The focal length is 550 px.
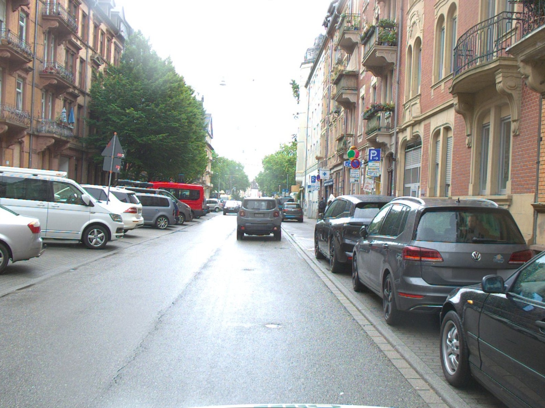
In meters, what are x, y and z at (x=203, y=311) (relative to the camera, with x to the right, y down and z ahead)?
(-0.95, 1.41, 7.54)

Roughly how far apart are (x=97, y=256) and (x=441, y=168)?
1064cm

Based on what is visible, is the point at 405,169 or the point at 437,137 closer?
the point at 437,137

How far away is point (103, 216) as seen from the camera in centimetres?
1584

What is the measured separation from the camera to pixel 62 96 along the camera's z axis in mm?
39233

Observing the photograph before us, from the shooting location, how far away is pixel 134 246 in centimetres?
1733

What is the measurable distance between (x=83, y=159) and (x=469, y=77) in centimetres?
3699

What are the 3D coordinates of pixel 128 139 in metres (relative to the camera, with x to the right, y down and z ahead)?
(-10.84, -4.62, 41.37)

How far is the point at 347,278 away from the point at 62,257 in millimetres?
7126

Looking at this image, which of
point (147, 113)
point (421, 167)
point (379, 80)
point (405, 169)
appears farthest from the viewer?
point (147, 113)

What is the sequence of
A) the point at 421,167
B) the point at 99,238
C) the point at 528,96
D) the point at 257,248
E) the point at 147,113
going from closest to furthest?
1. the point at 528,96
2. the point at 99,238
3. the point at 257,248
4. the point at 421,167
5. the point at 147,113

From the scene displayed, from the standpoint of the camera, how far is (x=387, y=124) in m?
24.4

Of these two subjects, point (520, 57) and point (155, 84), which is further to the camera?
point (155, 84)

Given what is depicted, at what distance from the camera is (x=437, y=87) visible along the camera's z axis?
18101mm

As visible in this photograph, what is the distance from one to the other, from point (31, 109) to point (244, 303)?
30322 mm

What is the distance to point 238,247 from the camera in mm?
18100

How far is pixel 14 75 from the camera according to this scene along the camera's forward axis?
31452 mm

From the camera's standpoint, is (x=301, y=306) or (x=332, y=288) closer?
(x=301, y=306)

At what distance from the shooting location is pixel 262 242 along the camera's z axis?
20.4m

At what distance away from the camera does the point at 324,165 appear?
4700cm

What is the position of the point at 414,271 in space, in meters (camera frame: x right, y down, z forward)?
(1.69, 0.76, 6.54)

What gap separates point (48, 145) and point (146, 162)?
10505 millimetres

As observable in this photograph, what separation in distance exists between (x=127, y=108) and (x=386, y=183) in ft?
80.7
